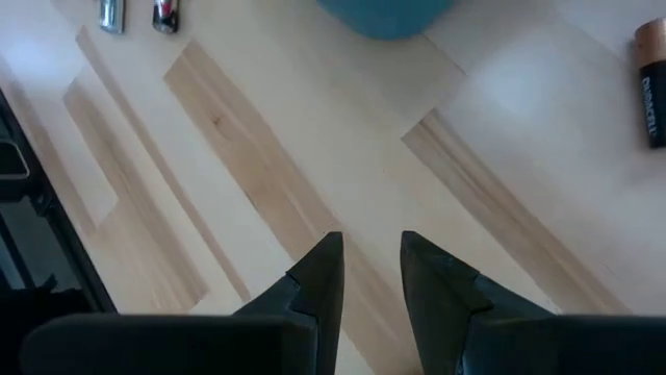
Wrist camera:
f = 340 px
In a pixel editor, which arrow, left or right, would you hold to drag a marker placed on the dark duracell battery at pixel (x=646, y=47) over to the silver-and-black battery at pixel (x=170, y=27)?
Left.
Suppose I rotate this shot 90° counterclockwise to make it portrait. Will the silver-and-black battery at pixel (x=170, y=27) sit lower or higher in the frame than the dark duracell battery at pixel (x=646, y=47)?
Lower.
